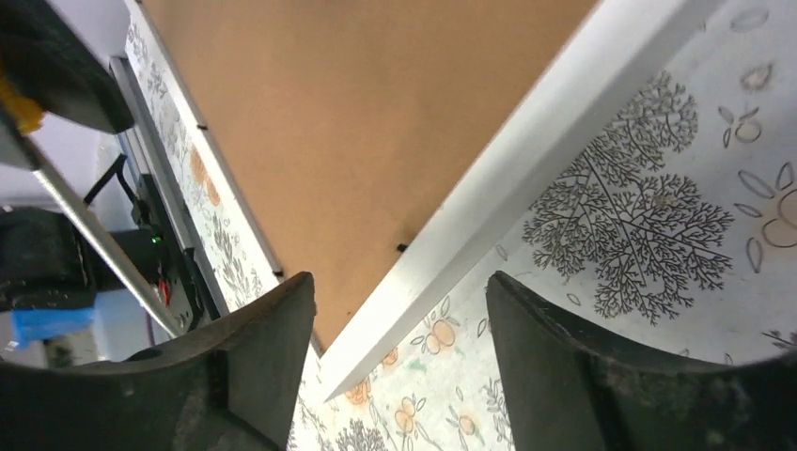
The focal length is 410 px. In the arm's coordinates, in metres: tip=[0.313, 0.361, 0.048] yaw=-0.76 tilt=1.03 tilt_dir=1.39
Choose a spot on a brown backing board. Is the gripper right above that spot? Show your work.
Brown backing board: pixel (358, 93)
Going straight down, the gripper lands at: (429, 273)
Gap right in the image ≈ -0.042 m
Gap up in the image ≈ 0.077 m
Image right, in the arm's axes = (cos(yaw), sin(yaw)) = (cos(-0.76), sin(-0.76)) = (0.725, -0.689)
Image up, in the arm's axes = (-sin(yaw), cos(yaw)) = (0.689, 0.725)
Move = gap right · image right + gap up · image up = -0.042 · (0.725, -0.689) + 0.077 · (0.689, 0.725) = (0.023, 0.085) m
Goal = tip + move = (0.313, 0.361) + (0.023, 0.085) = (0.336, 0.446) m
Distance to move = √(0.023² + 0.085²) = 0.088 m
Lined up (within 0.02 m)? 0.088 ≥ 0.02, so no
